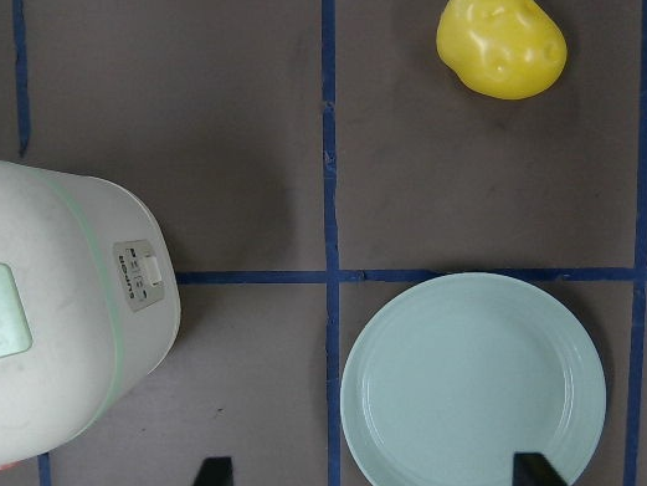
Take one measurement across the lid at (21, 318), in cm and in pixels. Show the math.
Actual span ≈ 15.3 cm
Edges: (21, 167), (21, 458)
Apparent span = 458 - 167 = 291 px
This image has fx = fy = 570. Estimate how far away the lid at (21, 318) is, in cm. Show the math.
Distance = focal length × actual span / apparent span = 570 × 15.3 / 291 = 30.0 cm
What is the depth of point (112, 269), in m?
0.326
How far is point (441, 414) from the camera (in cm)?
46.2
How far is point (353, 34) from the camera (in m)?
0.441
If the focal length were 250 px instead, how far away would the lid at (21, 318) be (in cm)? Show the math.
Distance = focal length × actual span / apparent span = 250 × 15.3 / 291 = 13.1 cm
